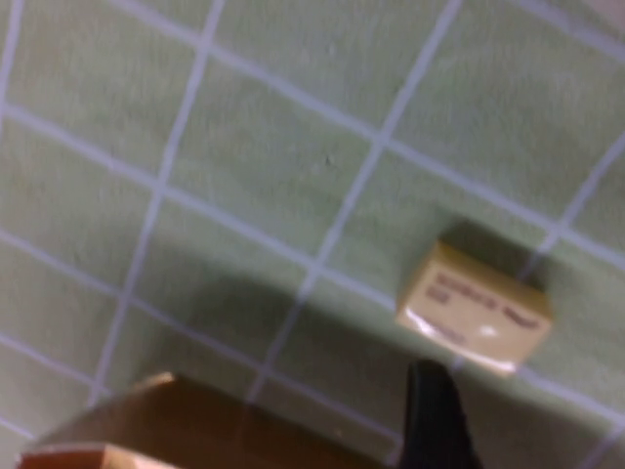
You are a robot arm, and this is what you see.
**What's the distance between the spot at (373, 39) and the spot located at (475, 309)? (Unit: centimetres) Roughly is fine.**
7 cm.

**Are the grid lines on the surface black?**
No, the grid lines are pale, a whitish lavender.

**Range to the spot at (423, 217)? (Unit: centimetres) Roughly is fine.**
15 cm.

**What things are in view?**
There's a small block with dark markings, part of a brownish box-like object, and a dark gripper-like tip on a surface with grid lines.

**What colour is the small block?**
The small block is a cream or tan colour.

